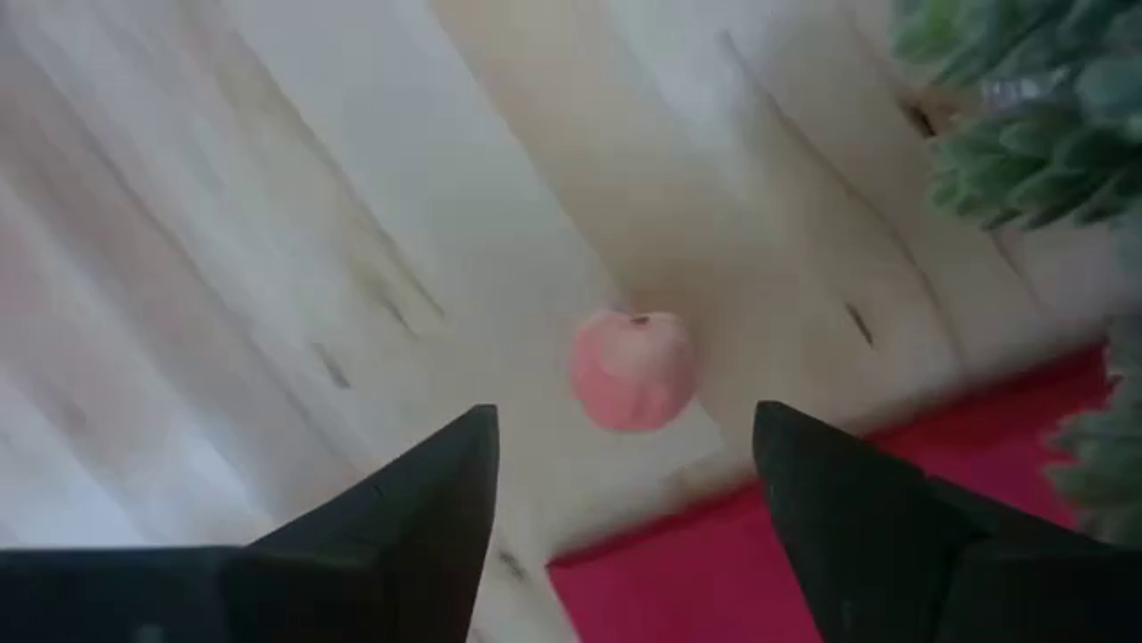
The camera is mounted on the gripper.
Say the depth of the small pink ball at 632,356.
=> From the lens, the small pink ball at 632,356 is about 0.128 meters away.
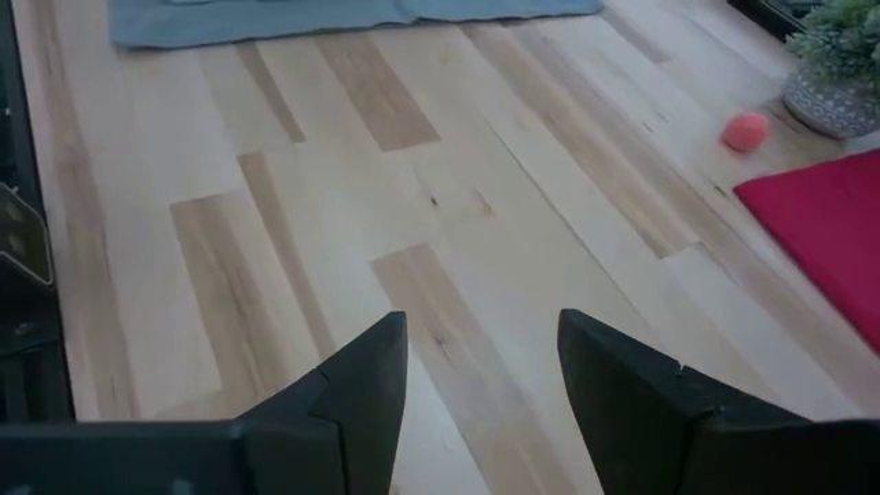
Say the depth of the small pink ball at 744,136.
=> From the lens, the small pink ball at 744,136 is about 0.371 meters away.
